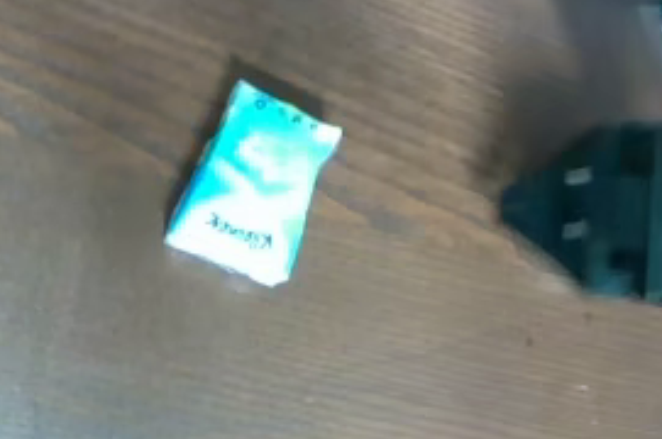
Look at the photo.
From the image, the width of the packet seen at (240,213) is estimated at 0.05 metres.
